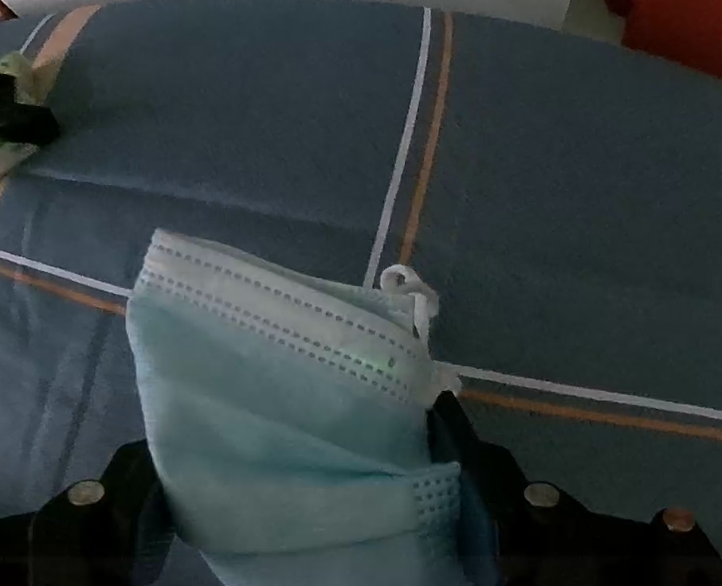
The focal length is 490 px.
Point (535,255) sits 163 millimeters from the camera.
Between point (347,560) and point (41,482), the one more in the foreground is point (347,560).
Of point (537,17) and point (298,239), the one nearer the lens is point (298,239).
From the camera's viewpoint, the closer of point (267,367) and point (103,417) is point (267,367).
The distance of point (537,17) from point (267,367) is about 235 millimeters.
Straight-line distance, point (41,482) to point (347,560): 147 millimeters.
